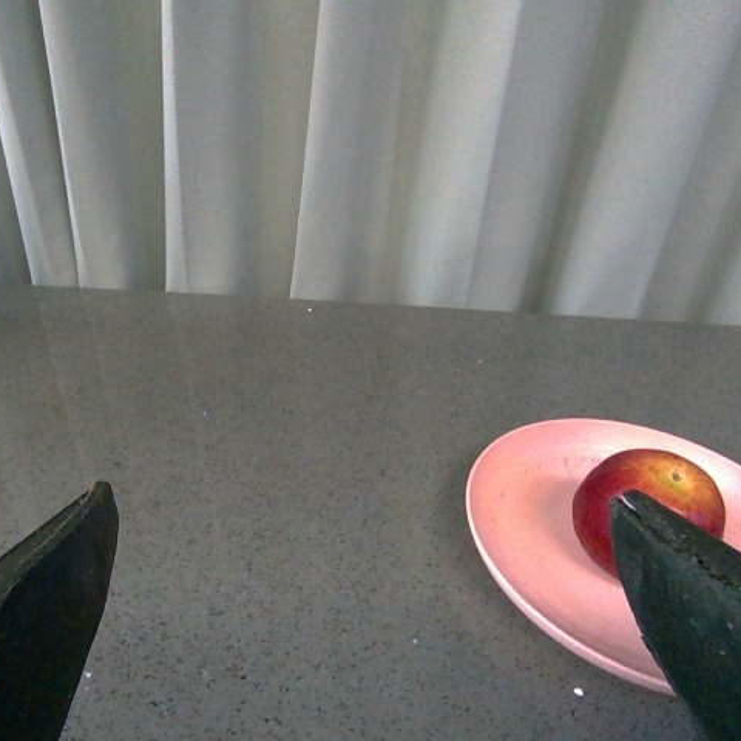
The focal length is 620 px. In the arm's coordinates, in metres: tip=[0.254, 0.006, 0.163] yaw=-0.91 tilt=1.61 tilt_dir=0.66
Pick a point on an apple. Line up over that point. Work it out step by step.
Apple: at (650, 477)
Where the gripper would land: below the image
Error right in the image ≈ 0.198 m
Error up in the image ≈ 0.209 m
Image right, in the arm's axes = (cos(yaw), sin(yaw)) = (cos(-0.91), sin(-0.91)) = (0.614, -0.790)
Image up, in the arm's axes = (-sin(yaw), cos(yaw)) = (0.790, 0.614)
Move = error right × image right + error up × image up = 0.198 × (0.614, -0.790) + 0.209 × (0.790, 0.614) = (0.287, -0.028) m
Goal = tip + move = (0.254, 0.006) + (0.287, -0.028) = (0.541, -0.022) m
Distance to move = √(0.287² + (-0.028)²) = 0.288 m
Lined up before the move (within 0.02 m)? 0.288 ≥ 0.02, so no
